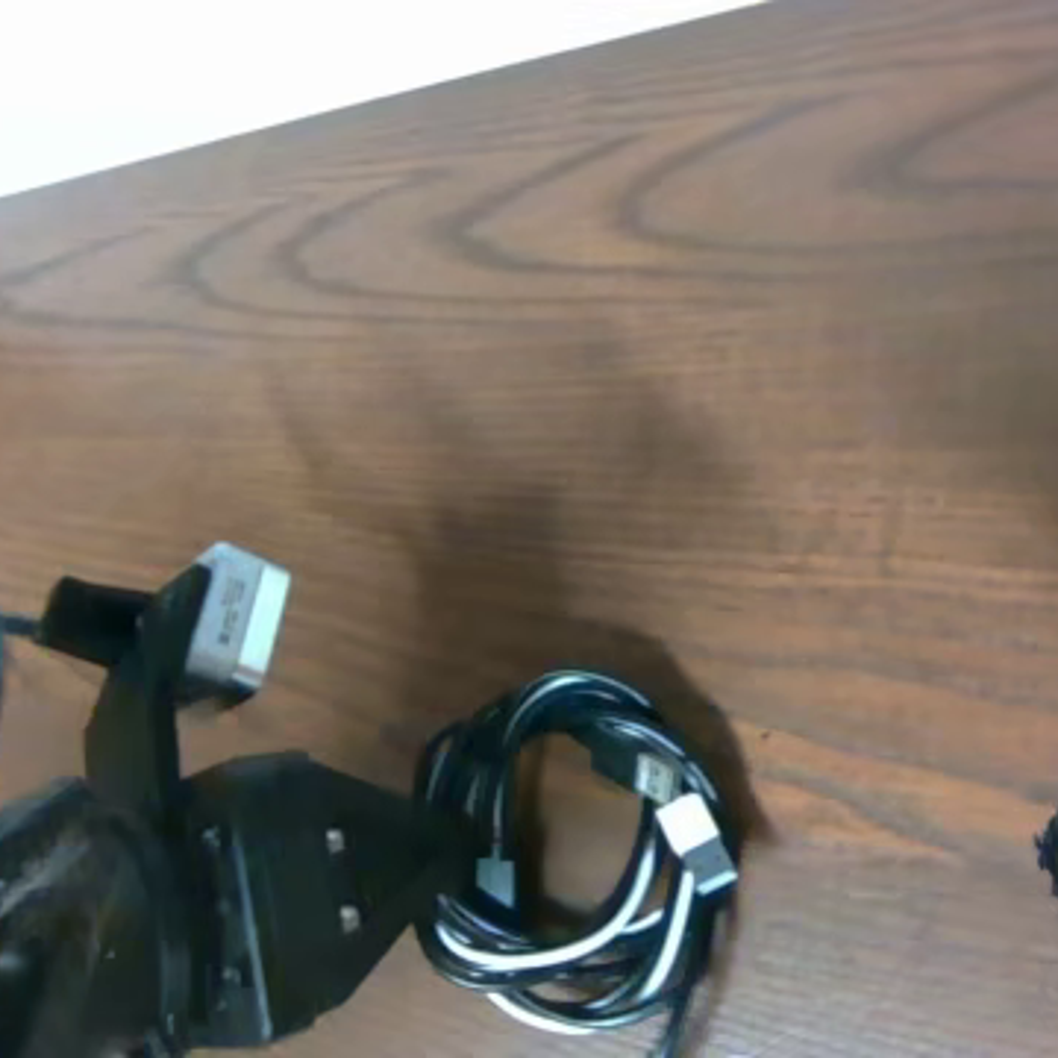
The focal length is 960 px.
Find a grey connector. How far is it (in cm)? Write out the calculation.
Location: (236, 630)
Edges: (216, 683), (249, 552)
Apparent size = √((249 - 216)² + (683 - 552)²) = 135 px
Real size ≈ 3.9 cm
Distance from the camera = focal length × real size / apparent size = 960 × 3.9 / 135 = 27.7 cm
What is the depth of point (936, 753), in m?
0.279
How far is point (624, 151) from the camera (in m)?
0.431
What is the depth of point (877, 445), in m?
0.323
